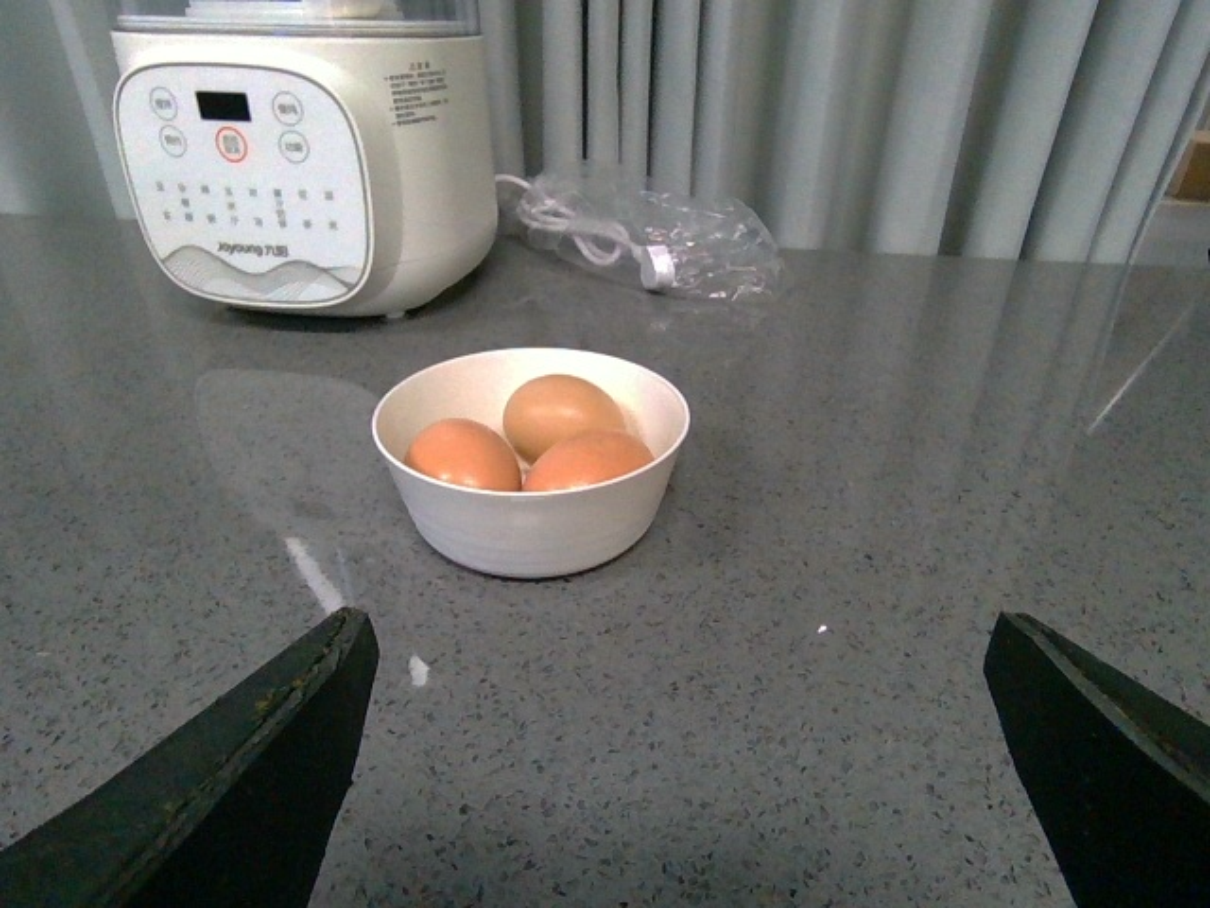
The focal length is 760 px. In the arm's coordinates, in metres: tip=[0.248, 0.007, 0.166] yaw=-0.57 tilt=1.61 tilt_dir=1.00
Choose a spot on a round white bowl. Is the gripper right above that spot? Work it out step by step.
Round white bowl: at (537, 530)
Where the gripper would land: below the image
Error right in the image: about -0.031 m
Error up in the image: about 0.131 m
Image right, in the arm's axes = (cos(yaw), sin(yaw)) = (cos(-0.57), sin(-0.57)) = (0.842, -0.540)
Image up, in the arm's axes = (-sin(yaw), cos(yaw)) = (0.540, 0.842)
Move = error right * image right + error up * image up = -0.031 * (0.842, -0.540) + 0.131 * (0.540, 0.842) = (0.045, 0.127) m
Target = tip + move = (0.248, 0.007) + (0.045, 0.127) = (0.293, 0.134) m
Length of the move = sqrt(0.045^2 + 0.127^2) = 0.135 m
Lined up (within 0.02 m)? 0.135 >= 0.02, so no
